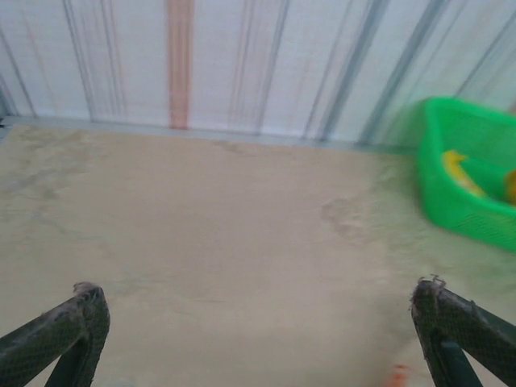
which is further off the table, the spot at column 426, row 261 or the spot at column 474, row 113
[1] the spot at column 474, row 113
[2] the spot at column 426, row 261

1

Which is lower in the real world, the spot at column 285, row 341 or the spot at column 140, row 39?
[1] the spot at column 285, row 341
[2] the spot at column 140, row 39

1

